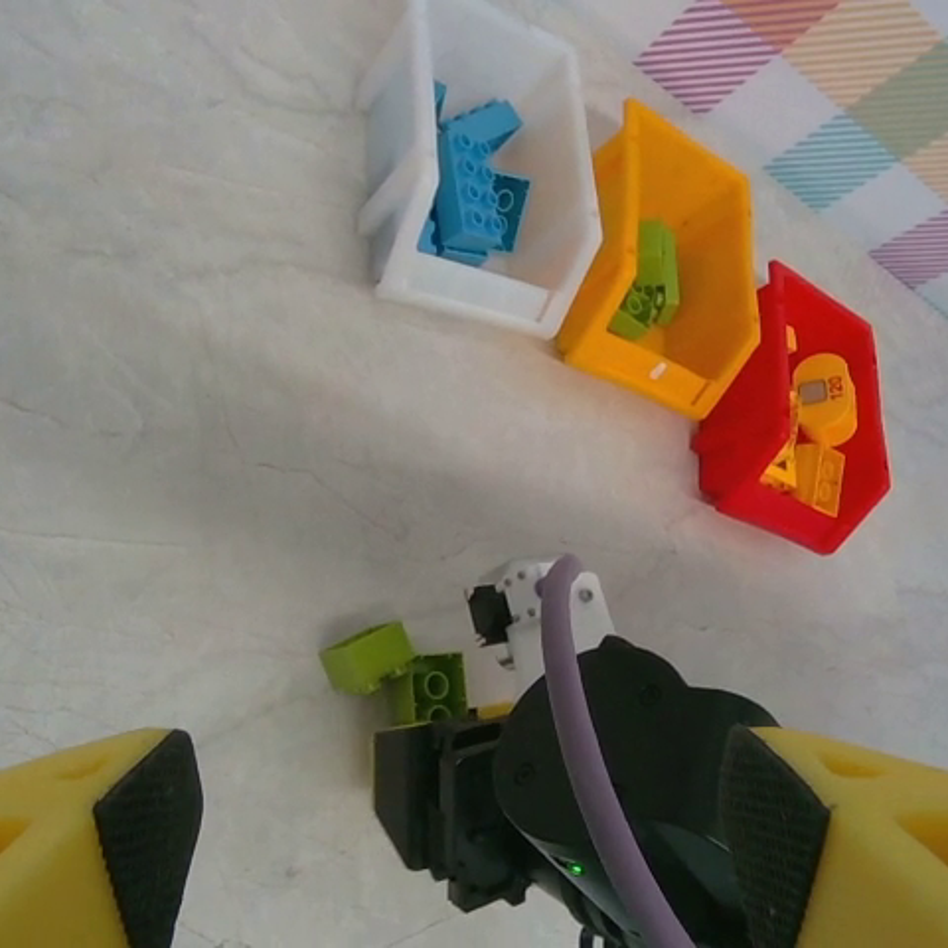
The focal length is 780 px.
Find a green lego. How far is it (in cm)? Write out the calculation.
Location: (376, 652)
Edges: (328, 679), (410, 644)
Apparent size = √((410 − 328)² + (679 − 644)²) = 89 px
Physical size ≈ 4.2 cm
Distance from the camera = focal length × physical size ÷ apparent size = 780 × 4.2 ÷ 89 = 36.8 cm
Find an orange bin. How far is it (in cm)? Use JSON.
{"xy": [666, 166], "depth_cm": 54.0}
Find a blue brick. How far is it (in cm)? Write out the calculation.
Location: (469, 218)
Edges: (460, 133), (473, 248)
Apparent size = √((473 − 460)² + (248 − 133)²) = 116 px
Physical size ≈ 6.7 cm
Distance from the camera = focal length × physical size ÷ apparent size = 780 × 6.7 ÷ 116 = 45.1 cm
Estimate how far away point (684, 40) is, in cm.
64.6
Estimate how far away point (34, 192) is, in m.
0.358
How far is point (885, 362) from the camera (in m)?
0.763
